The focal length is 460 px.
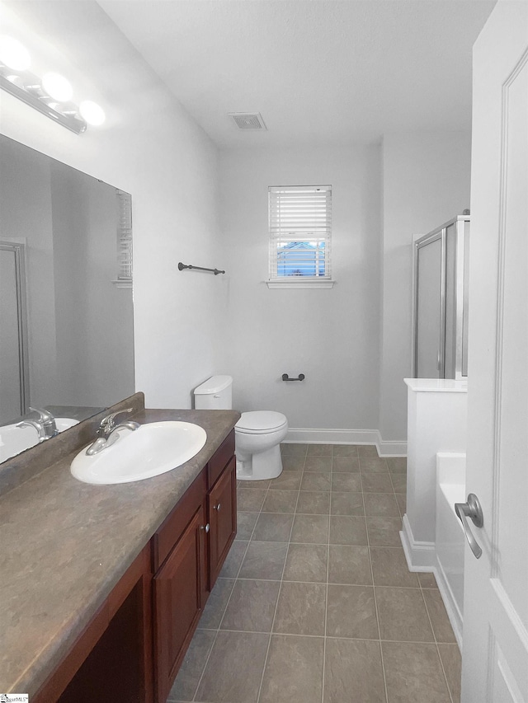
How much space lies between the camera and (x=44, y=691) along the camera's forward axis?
2.56ft

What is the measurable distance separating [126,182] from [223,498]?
1.56 meters

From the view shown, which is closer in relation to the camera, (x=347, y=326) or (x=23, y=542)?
(x=23, y=542)

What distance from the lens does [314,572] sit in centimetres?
224

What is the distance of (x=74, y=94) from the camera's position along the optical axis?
1.76m

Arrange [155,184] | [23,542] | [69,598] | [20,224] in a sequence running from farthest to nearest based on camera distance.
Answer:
[155,184] > [20,224] > [23,542] > [69,598]

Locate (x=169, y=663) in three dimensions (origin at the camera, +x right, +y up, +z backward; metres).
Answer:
(-0.29, -0.96, -1.40)

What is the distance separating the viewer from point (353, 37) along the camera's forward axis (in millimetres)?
2240

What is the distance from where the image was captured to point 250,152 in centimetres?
391

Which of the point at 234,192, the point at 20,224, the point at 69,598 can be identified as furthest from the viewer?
the point at 234,192

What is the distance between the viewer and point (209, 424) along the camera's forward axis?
1.99 metres

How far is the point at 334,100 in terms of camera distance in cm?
298

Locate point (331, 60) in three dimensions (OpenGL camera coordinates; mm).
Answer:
(363, 1573, -2461)

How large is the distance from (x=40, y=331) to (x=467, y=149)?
3.46m

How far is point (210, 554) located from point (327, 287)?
263 centimetres

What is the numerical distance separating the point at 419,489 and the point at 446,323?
980 mm

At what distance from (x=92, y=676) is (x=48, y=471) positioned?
0.60 m

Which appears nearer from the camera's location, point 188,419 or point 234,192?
point 188,419

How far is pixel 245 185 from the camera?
13.0 ft

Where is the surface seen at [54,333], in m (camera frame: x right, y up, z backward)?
(-0.74, 0.06, -1.60)

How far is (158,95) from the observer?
2580 mm

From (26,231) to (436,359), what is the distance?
236cm

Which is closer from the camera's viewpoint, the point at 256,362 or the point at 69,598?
the point at 69,598
